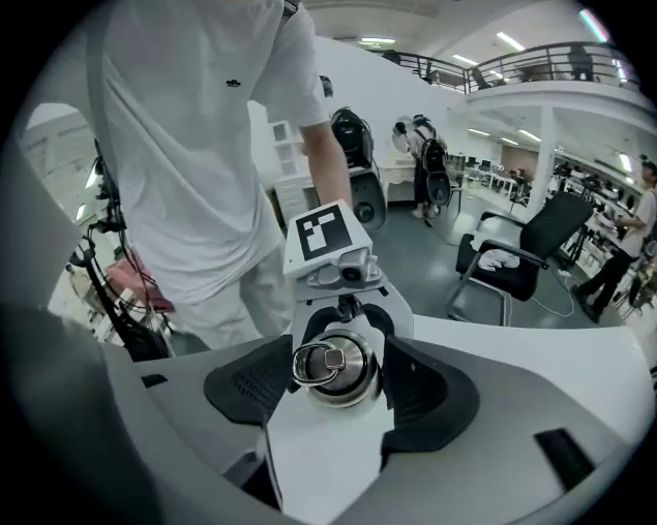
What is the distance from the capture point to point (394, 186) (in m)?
2.39

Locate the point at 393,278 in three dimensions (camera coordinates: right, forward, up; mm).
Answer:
(608, 1386, -152)

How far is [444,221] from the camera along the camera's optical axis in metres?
1.95

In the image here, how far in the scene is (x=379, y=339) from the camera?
220 millimetres

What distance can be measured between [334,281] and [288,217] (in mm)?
2554

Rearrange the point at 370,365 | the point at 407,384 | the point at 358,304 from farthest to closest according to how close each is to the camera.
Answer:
1. the point at 358,304
2. the point at 370,365
3. the point at 407,384

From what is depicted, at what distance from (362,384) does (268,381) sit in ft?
0.18

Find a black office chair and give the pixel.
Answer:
[551, 225]

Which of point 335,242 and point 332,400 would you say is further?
point 335,242

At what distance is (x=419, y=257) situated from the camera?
1.51 meters

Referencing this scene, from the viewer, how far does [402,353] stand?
0.07m

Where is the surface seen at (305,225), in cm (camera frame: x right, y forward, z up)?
(-2.3, 15.7, 3.8)

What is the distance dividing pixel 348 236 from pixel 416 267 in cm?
154.8

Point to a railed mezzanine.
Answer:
(556,56)

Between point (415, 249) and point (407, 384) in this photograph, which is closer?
point (407, 384)

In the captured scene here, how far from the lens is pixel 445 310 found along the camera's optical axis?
1028 mm

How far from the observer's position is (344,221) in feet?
0.49

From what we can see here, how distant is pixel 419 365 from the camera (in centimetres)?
5.7
